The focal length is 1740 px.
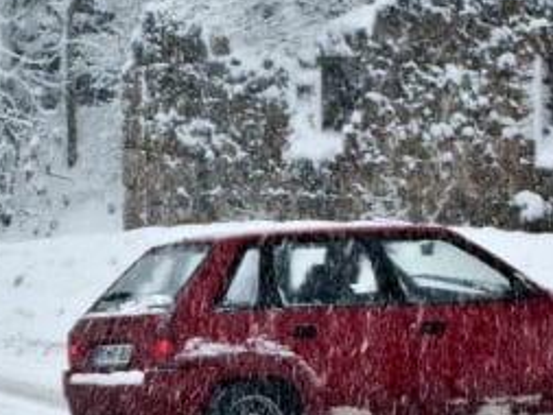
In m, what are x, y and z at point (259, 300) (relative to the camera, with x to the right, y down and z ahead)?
(-0.11, 0.55, 10.25)

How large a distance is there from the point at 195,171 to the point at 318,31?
106 inches

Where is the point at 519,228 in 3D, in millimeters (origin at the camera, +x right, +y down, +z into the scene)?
(2589, 225, 19126)

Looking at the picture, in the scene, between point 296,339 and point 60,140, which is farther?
point 60,140

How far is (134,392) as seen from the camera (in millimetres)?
10001

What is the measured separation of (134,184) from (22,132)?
15.7ft

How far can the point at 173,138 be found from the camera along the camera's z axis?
82.2 feet

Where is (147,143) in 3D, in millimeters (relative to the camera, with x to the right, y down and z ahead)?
(-1908, -948, 25522)

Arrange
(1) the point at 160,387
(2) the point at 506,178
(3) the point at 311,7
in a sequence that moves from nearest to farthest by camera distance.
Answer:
(1) the point at 160,387, (2) the point at 506,178, (3) the point at 311,7

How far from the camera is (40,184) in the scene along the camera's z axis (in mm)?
30022

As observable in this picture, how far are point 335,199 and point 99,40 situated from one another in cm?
966

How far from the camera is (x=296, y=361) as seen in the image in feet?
33.3

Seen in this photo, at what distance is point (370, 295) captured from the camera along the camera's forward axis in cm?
1051

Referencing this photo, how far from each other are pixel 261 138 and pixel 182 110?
1.91 m

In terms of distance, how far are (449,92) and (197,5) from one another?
7339 millimetres

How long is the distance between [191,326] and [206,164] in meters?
14.5

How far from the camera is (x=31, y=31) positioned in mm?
31090

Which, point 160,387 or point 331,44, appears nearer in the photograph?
point 160,387

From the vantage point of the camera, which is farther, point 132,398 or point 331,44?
point 331,44

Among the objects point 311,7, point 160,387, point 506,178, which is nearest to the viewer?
point 160,387

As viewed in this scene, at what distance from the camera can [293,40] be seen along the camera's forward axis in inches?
990

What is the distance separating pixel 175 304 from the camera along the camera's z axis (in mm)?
10067

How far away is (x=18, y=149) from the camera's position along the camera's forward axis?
30.0m
